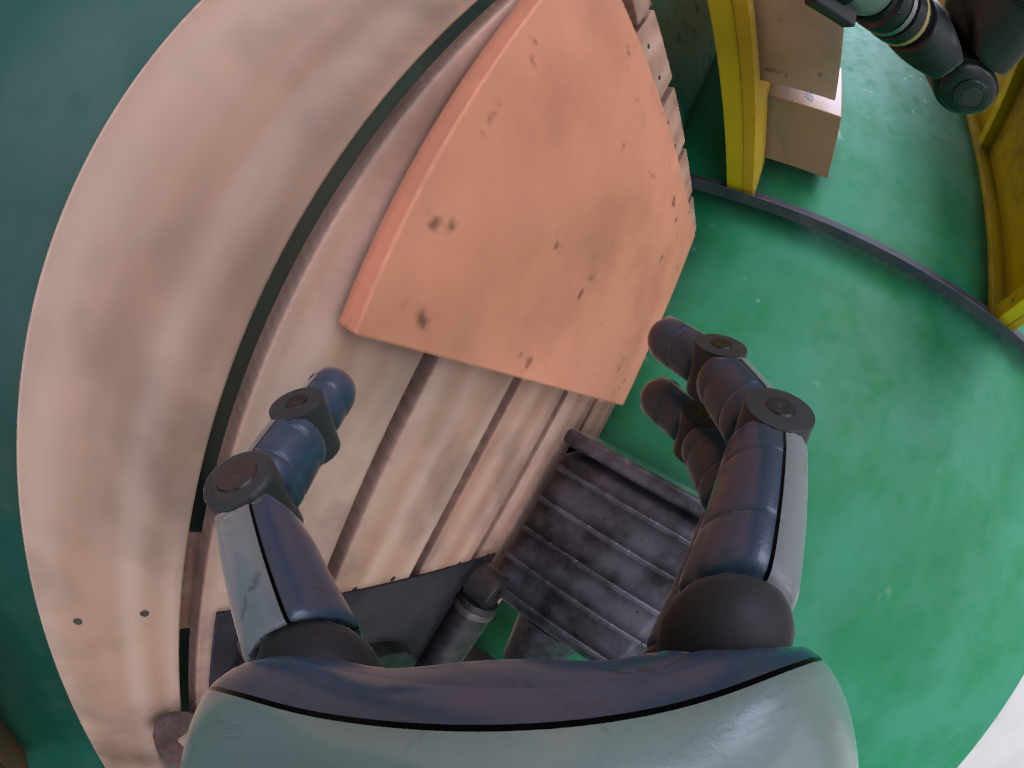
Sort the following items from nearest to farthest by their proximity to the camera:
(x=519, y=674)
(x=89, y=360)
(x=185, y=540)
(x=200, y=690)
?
(x=519, y=674), (x=89, y=360), (x=185, y=540), (x=200, y=690)

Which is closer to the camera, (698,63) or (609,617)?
(609,617)

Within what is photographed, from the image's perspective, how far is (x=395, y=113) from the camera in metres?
0.151

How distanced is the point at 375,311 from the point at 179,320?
0.289 feet

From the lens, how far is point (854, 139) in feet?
1.559

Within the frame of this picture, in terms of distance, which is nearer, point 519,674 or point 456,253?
point 519,674

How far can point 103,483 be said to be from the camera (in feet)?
0.310

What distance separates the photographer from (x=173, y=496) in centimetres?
12.7

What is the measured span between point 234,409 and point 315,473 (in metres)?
0.102

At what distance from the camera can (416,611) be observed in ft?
1.199

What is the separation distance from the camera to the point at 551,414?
17.09 inches

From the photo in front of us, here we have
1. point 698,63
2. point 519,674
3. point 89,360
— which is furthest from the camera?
point 698,63

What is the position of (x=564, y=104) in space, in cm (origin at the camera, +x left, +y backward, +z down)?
(-3.3, -19.6, -17.3)

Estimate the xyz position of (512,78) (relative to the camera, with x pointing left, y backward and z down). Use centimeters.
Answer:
(0.0, -15.8, -15.9)

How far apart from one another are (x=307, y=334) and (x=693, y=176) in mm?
733

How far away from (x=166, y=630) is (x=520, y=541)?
0.413 metres

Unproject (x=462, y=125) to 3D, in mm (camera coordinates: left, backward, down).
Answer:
(23, -153, -121)

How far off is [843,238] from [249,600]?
78.0 cm

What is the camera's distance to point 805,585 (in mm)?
415

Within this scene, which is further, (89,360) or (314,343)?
(314,343)

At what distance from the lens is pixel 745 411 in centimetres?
7.1

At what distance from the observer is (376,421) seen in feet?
0.723

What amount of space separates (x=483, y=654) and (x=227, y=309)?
2.123 feet
